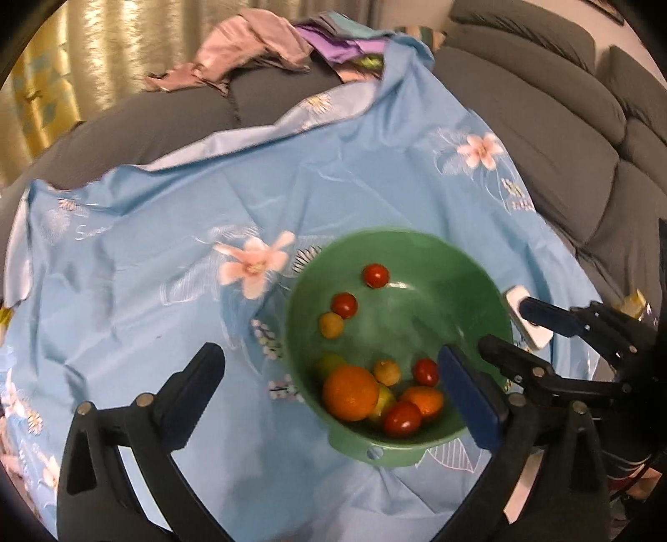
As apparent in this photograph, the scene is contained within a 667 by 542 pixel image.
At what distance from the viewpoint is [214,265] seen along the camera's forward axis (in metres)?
0.28

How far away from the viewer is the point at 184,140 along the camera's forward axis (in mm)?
396

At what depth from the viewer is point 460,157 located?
504mm

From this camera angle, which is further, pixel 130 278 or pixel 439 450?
pixel 130 278

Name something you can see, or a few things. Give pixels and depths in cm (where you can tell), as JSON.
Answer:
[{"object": "grey sofa", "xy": [542, 138]}, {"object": "light blue flowered cloth", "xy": [167, 259], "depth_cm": 30.5}, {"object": "green bowl", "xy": [417, 240], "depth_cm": 25.9}]

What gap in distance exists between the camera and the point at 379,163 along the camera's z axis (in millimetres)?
493

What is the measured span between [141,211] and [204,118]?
0.23 m

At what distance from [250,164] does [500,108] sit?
652 millimetres

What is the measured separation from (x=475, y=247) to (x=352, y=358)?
0.28m

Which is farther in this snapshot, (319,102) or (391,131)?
(391,131)

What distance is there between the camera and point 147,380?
21.5 centimetres

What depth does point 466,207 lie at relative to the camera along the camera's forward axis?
1.429 ft

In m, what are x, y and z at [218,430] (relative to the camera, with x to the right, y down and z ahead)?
(-0.114, 0.155, 0.198)

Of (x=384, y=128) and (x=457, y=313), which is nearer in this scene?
(x=457, y=313)

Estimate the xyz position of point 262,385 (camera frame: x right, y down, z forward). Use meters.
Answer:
(-0.071, 0.112, 0.229)

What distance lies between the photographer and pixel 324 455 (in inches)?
6.85

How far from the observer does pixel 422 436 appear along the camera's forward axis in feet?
0.52

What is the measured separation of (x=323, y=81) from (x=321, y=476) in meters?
0.71
